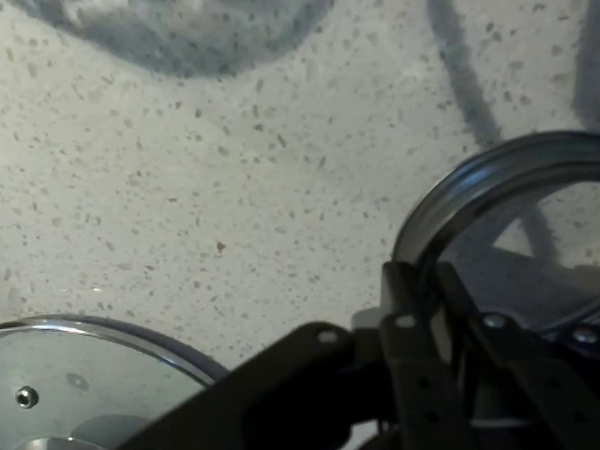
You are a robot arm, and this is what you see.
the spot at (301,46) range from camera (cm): 16.9
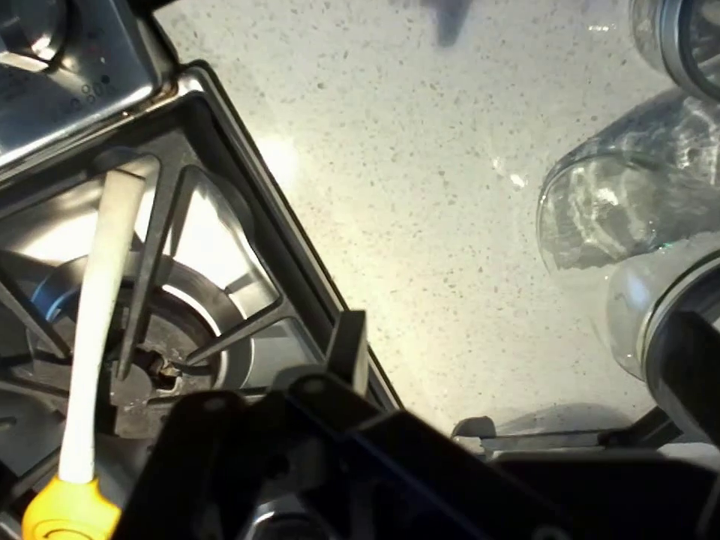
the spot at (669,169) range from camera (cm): 34.4
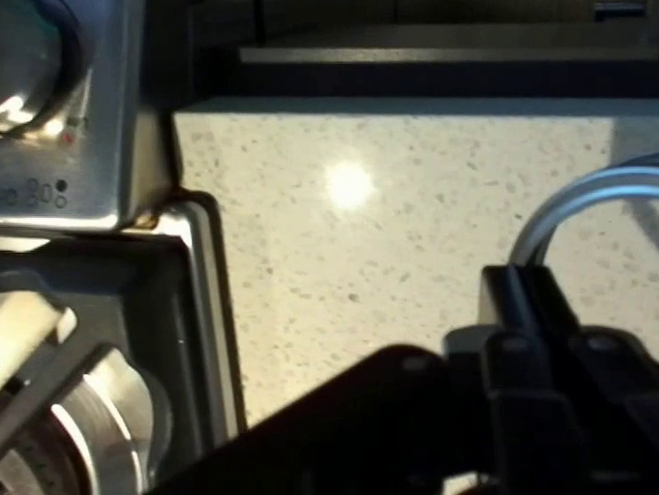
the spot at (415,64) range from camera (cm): 27.0
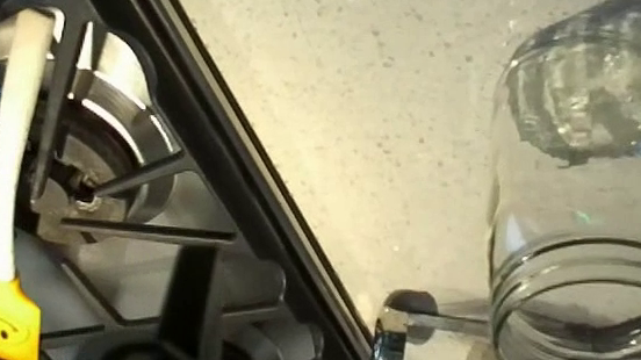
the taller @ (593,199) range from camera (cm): 34.7
